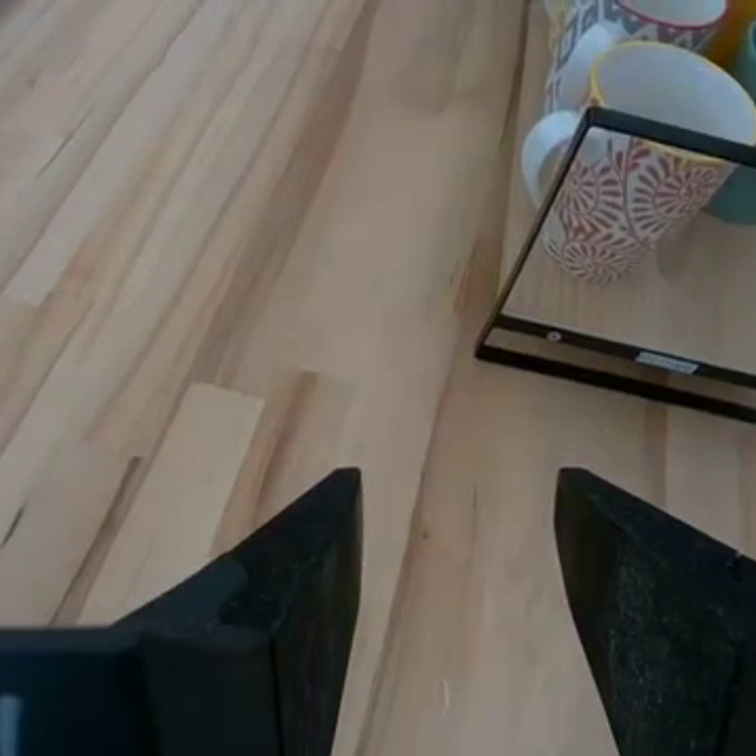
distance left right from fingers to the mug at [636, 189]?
9.9 cm right, approximately.

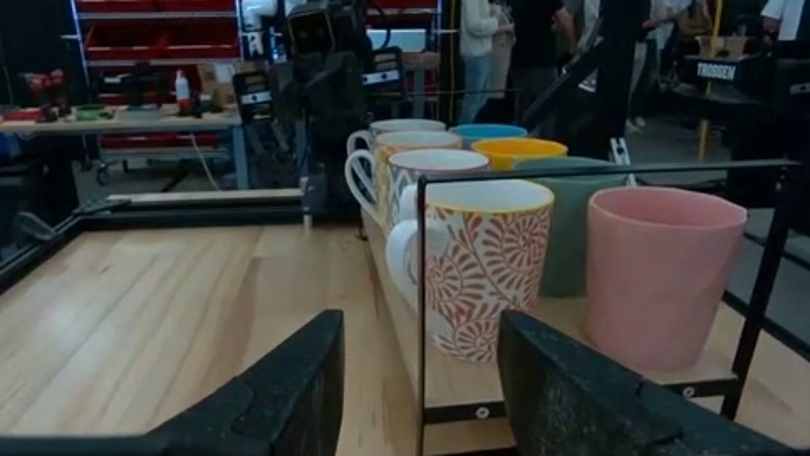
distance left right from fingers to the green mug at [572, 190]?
12.8 cm right, approximately.

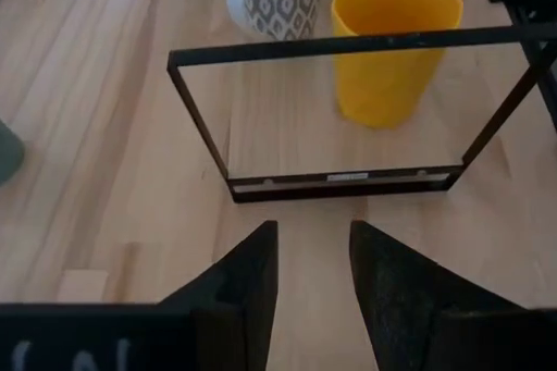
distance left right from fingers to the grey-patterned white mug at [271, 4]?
2.5 cm left, approximately.

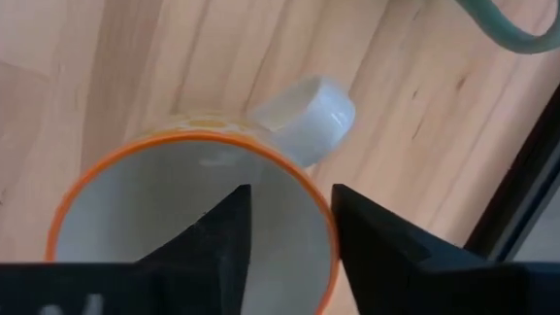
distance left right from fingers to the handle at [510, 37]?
9.2 cm right, approximately.

